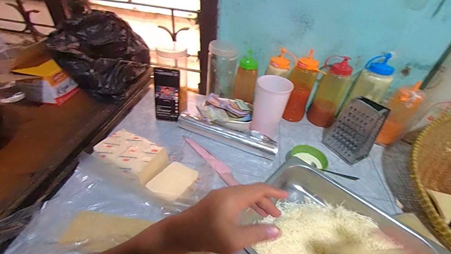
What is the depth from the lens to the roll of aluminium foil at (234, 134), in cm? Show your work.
Edge pixels: (178, 117), (278, 151)
Physical size parallel to the image plane ≈ 31.0 cm
Size in pixels = sqrt((278 - 178)^2 + (151 - 117)^2) = 106 px
Focal length ≈ 210 px
Depth = focal length * physical size / size in pixels = 210 * 31.0 / 106 = 61.4 cm
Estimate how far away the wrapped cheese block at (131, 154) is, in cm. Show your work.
Edge pixels: (106, 137), (161, 171)
Physical size parallel to the image plane ≈ 15.1 cm
Size in pixels = sqrt((161 - 106)^2 + (171 - 137)^2) = 65 px
Depth = focal length * physical size / size in pixels = 210 * 15.1 / 65 = 48.8 cm
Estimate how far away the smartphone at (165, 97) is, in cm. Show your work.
Edge pixels: (167, 67), (167, 120)
Physical size parallel to the image plane ≈ 16.1 cm
Size in pixels = 120 - 67 = 53 px
Depth = focal length * physical size / size in pixels = 210 * 16.1 / 53 = 63.8 cm
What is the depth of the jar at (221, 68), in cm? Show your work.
Edge pixels: (224, 40), (221, 97)
Physical size parallel to the image plane ≈ 19.0 cm
Size in pixels = sqrt((224 - 221)^2 + (97 - 40)^2) = 57 px
Depth = focal length * physical size / size in pixels = 210 * 19.0 / 57 = 70.0 cm
